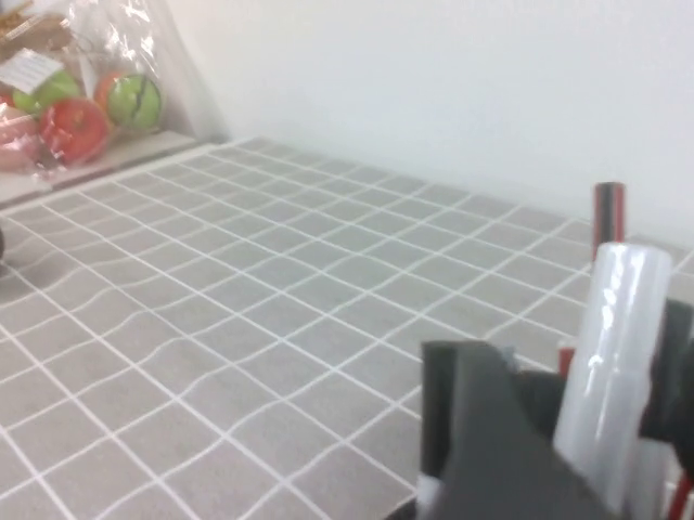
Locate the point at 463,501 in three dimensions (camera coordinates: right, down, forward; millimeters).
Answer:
(12, 23, 65)

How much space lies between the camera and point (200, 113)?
89.3 cm

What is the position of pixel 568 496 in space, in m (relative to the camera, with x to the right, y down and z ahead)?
(0.023, 0.023, 0.066)

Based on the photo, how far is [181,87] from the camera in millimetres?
884

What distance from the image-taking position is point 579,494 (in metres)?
0.067

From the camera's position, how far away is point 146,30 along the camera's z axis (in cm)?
87.4

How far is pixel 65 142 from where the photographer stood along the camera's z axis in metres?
0.788

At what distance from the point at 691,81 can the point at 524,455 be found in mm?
442

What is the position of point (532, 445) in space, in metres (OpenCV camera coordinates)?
(0.023, 0.021, 0.078)

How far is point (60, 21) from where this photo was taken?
0.864m

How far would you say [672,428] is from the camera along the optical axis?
11.2 centimetres

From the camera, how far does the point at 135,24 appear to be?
2.864 feet

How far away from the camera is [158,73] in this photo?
2.906 ft
